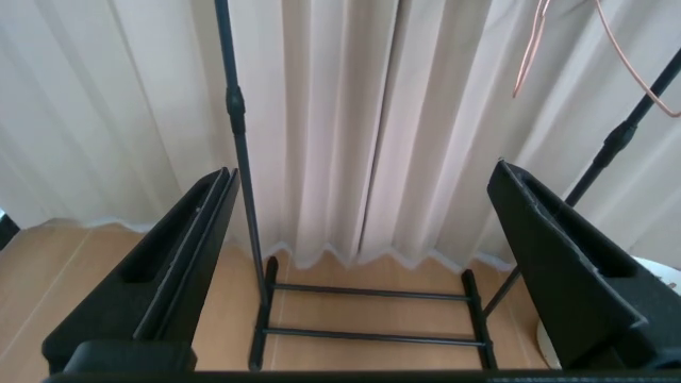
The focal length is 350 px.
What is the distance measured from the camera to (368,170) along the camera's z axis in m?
1.017

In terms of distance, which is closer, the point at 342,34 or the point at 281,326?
the point at 342,34

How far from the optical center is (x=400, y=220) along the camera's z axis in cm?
128.2

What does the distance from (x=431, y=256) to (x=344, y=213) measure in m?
0.475

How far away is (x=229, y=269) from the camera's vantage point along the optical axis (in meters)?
1.338

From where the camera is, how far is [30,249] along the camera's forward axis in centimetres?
134.0

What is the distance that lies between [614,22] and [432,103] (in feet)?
1.384

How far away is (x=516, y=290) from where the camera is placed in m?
1.346

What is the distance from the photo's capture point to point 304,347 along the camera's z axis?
3.763 feet

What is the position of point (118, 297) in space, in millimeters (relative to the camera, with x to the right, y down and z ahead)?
(-83, 40, 130)

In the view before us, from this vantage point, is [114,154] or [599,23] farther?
[114,154]

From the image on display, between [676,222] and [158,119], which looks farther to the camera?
[676,222]

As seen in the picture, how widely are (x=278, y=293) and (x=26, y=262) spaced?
38.02 inches

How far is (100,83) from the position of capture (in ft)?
3.070

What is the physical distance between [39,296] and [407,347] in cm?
129.0

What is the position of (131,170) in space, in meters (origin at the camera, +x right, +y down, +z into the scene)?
(-0.715, -0.073, 1.196)

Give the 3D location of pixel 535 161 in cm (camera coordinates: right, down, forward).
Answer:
(62.7, -9.7, 109.4)

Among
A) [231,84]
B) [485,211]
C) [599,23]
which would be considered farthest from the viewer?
[485,211]

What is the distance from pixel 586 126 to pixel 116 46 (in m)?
1.251

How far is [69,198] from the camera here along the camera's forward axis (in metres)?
1.312

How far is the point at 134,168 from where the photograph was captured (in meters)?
1.181

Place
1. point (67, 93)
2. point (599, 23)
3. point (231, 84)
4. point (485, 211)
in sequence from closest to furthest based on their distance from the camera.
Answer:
1. point (231, 84)
2. point (599, 23)
3. point (67, 93)
4. point (485, 211)

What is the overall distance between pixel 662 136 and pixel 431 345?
0.913m
